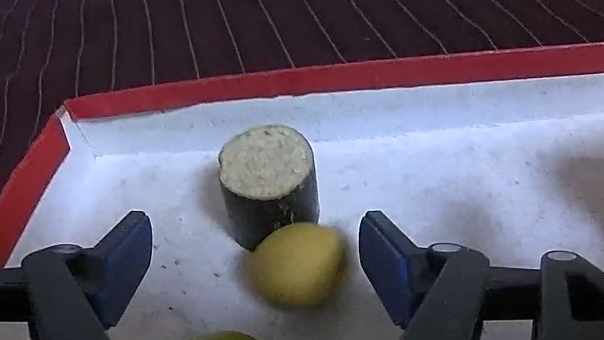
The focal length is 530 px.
| lens-to-yellow-green fruit seen at (295, 267) distance (mm) | 153 |
| the yellow-green fruit seen at (295, 267) grip opening (mm) | 31 |
